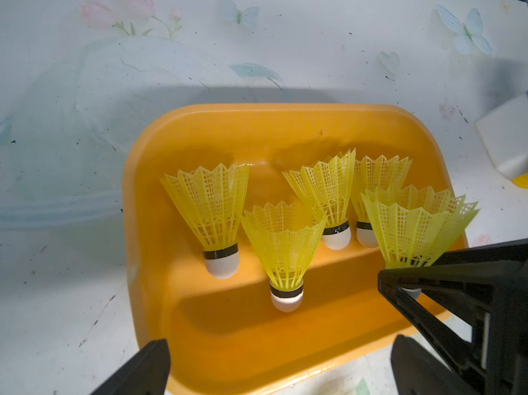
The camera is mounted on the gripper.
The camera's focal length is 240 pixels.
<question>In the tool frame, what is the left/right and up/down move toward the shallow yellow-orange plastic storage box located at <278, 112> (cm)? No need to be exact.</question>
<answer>left: 0cm; up: 7cm</answer>
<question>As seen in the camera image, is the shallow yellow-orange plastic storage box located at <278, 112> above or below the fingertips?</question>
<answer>above</answer>
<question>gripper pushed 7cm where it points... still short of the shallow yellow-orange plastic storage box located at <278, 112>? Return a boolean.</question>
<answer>true</answer>
